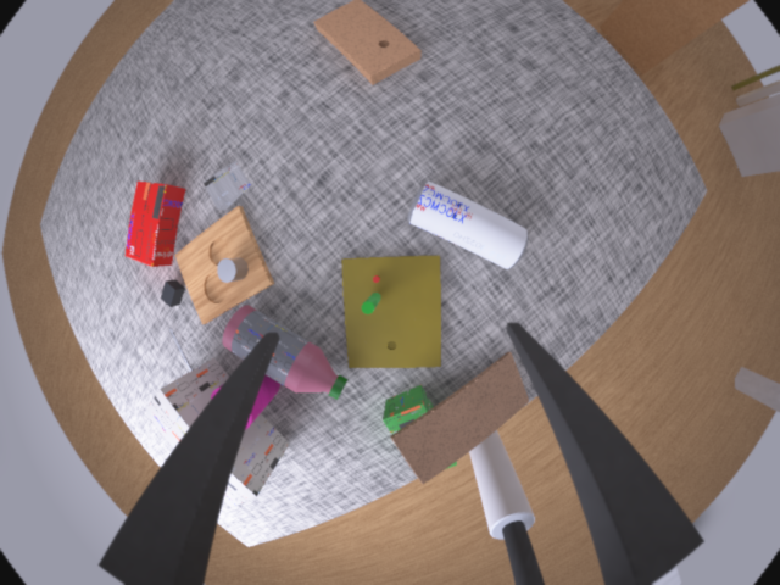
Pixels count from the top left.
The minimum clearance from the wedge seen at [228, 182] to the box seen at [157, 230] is 5 cm.
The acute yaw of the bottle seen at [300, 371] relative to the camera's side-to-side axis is 28 degrees.
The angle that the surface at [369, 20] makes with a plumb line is 90 degrees.
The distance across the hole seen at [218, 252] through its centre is 4 cm.
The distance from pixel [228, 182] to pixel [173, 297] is 20 cm.
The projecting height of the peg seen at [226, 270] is 3 cm.
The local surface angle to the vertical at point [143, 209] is 90 degrees.
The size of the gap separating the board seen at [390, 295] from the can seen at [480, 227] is 2 cm.
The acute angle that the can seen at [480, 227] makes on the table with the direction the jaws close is 26 degrees.
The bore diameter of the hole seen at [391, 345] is 1 cm.
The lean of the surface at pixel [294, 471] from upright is 90 degrees.
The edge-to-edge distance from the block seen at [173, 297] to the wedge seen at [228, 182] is 14 cm.
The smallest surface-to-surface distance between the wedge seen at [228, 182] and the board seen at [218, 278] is 1 cm.
